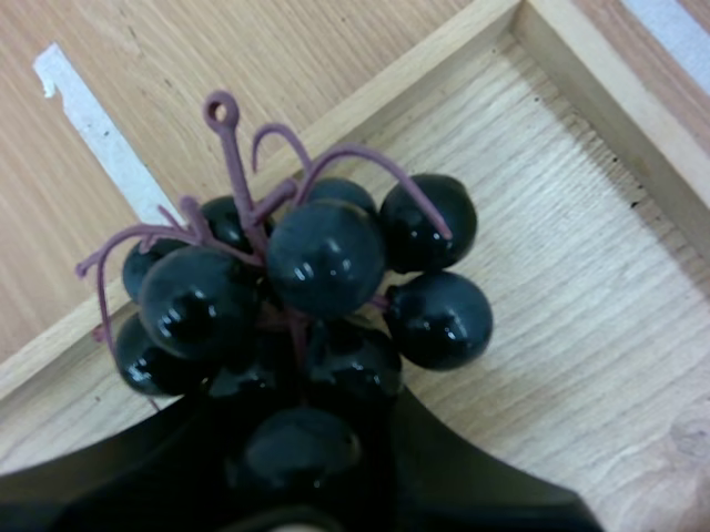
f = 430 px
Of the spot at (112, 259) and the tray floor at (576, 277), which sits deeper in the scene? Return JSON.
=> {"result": "spot at (112, 259)"}
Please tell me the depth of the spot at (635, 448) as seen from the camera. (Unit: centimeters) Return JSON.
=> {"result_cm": 11.9}
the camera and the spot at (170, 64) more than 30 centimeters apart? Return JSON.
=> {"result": false}
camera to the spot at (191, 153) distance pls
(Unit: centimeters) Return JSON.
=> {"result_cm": 14.4}
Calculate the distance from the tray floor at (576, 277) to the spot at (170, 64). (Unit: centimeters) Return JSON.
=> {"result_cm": 14.8}
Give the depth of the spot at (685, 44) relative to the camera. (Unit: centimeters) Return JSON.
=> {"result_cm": 12.9}
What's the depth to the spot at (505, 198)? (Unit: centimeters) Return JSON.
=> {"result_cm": 12.5}
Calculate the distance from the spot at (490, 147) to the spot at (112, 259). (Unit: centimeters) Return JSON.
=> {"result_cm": 12.8}
